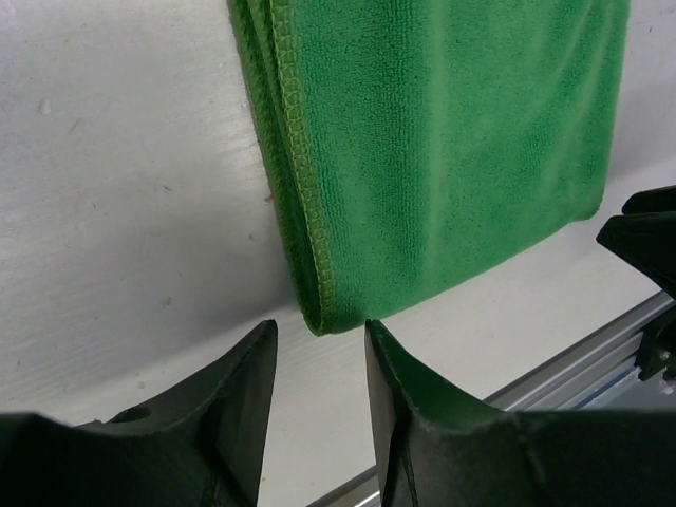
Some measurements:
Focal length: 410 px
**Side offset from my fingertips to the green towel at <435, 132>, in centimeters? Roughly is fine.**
right 4 cm

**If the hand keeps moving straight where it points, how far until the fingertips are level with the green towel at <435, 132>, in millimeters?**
44 mm

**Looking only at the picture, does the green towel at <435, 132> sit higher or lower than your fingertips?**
higher

